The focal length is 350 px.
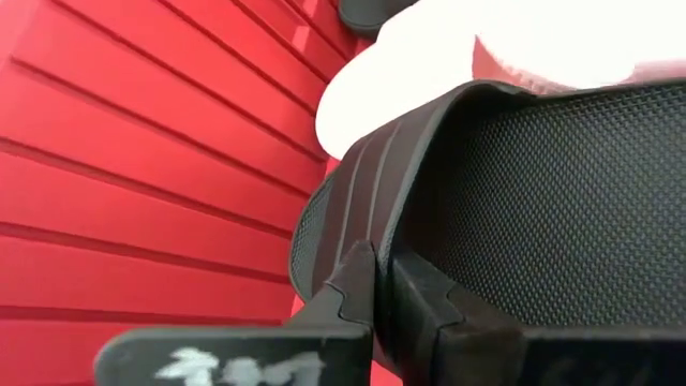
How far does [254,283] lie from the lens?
0.231m

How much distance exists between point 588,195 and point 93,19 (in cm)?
22.9

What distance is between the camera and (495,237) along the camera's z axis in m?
0.139

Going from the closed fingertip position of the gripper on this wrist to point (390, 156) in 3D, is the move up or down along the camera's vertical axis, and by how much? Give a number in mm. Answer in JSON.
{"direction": "up", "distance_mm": 32}

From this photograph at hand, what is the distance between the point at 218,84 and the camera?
8.35 inches

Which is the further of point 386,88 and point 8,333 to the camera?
point 386,88

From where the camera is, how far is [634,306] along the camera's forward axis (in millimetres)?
109

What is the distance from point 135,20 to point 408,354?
0.206 metres

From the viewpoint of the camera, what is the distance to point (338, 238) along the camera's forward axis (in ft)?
0.461

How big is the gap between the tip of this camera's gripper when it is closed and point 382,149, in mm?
41

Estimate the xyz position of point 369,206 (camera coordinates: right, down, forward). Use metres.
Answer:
(0.008, 0.004, 0.120)

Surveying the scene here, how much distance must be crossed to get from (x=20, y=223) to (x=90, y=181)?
0.031 metres

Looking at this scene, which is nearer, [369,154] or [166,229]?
[369,154]

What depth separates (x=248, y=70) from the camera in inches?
8.97

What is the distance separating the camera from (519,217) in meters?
0.136

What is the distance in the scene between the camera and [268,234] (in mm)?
238

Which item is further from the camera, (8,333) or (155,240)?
(155,240)

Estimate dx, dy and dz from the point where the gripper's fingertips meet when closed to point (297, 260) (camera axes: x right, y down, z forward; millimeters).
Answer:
(-37, 18, 85)

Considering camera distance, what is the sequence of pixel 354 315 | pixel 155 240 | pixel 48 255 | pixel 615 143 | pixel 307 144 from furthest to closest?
pixel 307 144 > pixel 155 240 > pixel 48 255 > pixel 615 143 > pixel 354 315

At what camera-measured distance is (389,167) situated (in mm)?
116

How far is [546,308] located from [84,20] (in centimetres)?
23.5

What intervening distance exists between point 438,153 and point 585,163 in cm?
5.4

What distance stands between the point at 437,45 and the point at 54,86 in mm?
186

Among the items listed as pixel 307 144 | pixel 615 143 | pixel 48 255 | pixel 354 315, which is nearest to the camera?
pixel 354 315

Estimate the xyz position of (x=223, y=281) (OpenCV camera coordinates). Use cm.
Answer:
(-7.6, 5.4, 21.6)

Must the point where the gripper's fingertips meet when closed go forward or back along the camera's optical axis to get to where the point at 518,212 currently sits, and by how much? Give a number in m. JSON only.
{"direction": "forward", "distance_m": 0.027}

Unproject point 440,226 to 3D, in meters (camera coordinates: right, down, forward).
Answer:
(0.041, 0.014, 0.150)
